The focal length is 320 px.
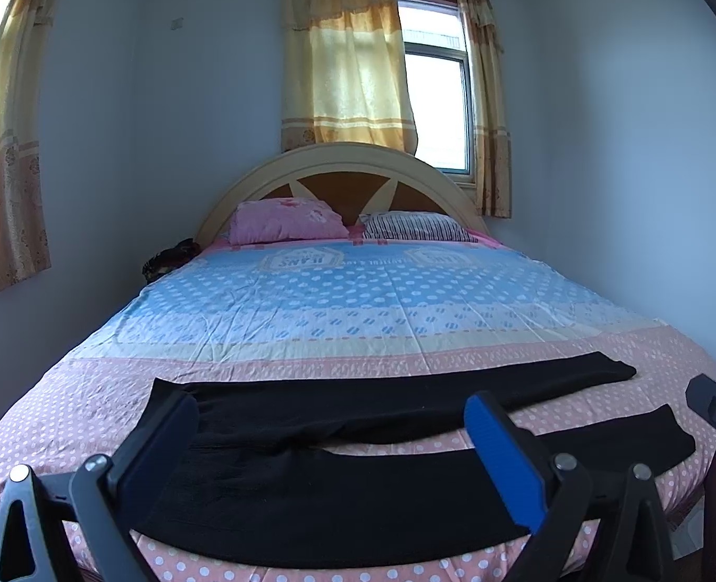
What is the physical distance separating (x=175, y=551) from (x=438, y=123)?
240.9cm

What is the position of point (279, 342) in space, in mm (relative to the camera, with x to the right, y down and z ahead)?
(-157, 102, 624)

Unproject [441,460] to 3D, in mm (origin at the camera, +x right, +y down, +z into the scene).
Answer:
(103, 198, 334)

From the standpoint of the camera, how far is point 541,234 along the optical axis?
2.16m

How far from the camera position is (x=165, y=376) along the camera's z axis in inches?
19.11

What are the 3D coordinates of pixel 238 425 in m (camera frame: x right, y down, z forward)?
(-0.159, 0.181, 0.384)

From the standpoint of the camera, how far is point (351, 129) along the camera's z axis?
185.2cm

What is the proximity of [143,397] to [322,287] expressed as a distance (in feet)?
2.03

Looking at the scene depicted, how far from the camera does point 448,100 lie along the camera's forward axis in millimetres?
1932

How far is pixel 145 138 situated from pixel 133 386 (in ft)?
6.62

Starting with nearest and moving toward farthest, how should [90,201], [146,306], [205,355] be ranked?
[205,355] < [146,306] < [90,201]

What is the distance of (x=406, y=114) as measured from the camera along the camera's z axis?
1.85 m

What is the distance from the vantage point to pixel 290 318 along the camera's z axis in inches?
28.78

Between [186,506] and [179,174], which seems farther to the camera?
[179,174]

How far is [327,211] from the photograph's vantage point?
1.66 meters

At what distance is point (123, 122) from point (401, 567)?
8.122ft

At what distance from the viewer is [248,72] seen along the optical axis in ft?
5.40

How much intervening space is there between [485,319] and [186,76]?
2247mm

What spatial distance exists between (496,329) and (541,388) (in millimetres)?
261

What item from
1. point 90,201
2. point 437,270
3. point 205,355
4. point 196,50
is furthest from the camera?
point 196,50

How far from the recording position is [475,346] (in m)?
0.61

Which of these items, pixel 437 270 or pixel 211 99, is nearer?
pixel 437 270

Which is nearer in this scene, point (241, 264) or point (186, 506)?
point (186, 506)
